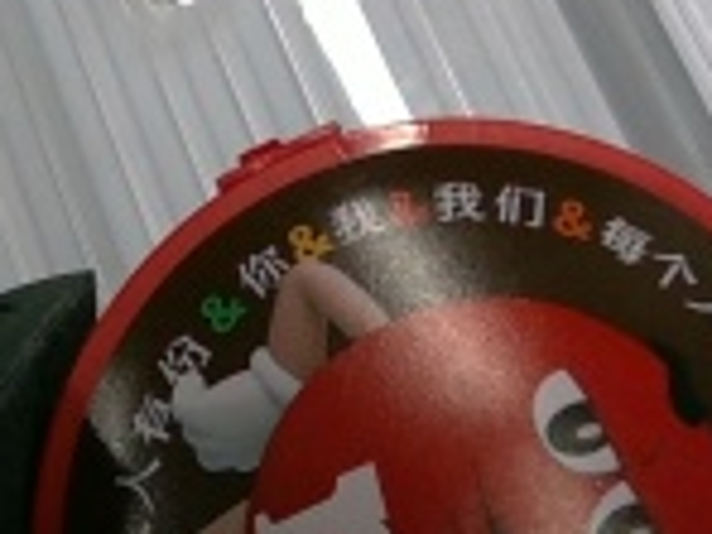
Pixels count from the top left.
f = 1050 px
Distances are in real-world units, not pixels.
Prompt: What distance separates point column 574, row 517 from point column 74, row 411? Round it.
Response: about 3 cm

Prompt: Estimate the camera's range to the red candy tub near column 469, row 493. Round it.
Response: about 7 cm

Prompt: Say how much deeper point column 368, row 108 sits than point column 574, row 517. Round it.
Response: about 10 cm

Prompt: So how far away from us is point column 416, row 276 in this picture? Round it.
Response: about 7 cm

